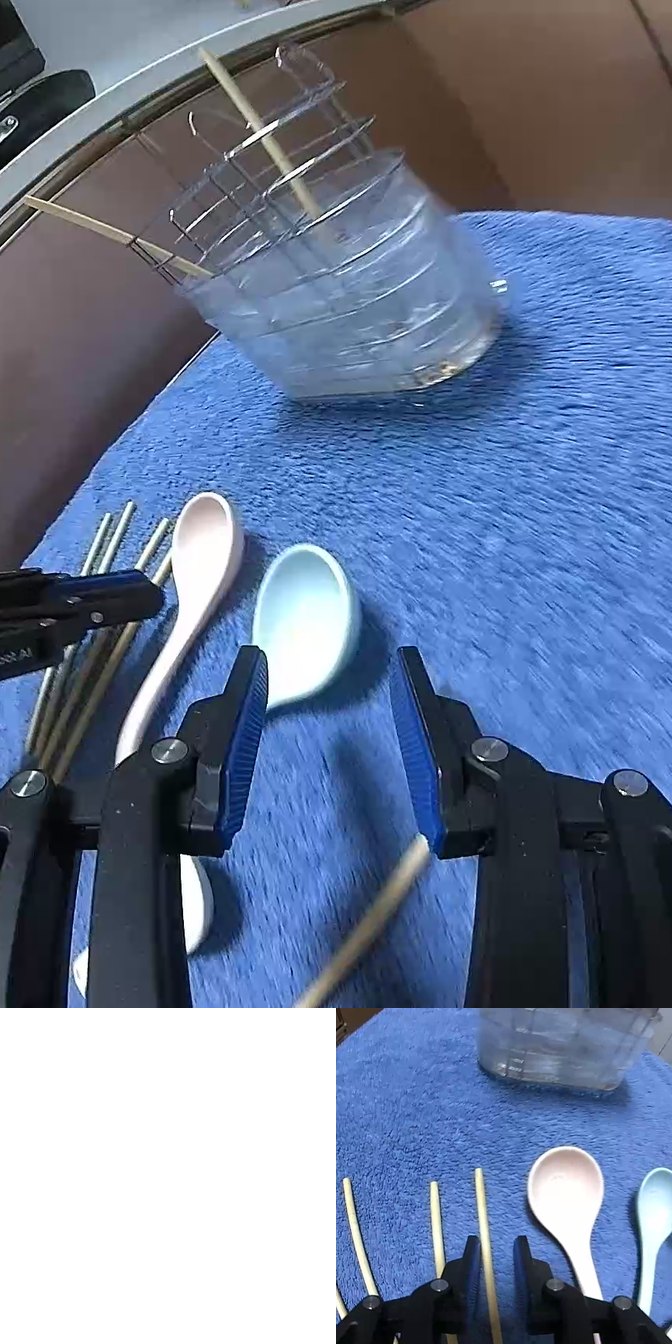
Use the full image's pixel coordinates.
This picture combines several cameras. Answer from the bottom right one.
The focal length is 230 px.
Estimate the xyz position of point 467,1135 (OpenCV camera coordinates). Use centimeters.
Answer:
(-2.5, -2.8, 15.3)

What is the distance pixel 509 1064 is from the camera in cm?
16.4

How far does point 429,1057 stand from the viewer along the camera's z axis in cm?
18.6

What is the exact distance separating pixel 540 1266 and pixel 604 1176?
93 mm

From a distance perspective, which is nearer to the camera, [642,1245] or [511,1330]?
[511,1330]

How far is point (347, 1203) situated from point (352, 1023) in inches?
18.49

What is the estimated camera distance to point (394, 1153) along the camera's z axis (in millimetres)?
141

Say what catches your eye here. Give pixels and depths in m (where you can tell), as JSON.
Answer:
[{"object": "light blue spoon", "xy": [658, 1203], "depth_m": 0.138}, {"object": "blue towel", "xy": [390, 1112], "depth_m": 0.155}, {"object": "clear plastic utensil holder", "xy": [559, 1028]}, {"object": "pink spoon", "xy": [565, 1186], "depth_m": 0.130}]

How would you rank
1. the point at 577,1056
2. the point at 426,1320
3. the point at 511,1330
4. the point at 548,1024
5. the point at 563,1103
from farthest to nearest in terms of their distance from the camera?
the point at 563,1103, the point at 577,1056, the point at 548,1024, the point at 511,1330, the point at 426,1320

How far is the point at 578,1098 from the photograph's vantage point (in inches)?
7.26

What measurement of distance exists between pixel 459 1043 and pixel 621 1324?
25.2cm

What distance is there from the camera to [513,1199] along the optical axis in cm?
13.8

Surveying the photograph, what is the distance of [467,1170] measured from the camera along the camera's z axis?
14.2 centimetres

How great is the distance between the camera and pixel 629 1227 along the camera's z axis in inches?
5.52

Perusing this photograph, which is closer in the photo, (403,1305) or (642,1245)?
(403,1305)

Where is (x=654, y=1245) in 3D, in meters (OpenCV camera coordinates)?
(0.109, 0.048, 0.129)

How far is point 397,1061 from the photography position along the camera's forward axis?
0.595 ft

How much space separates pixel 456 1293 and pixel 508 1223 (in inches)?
2.41
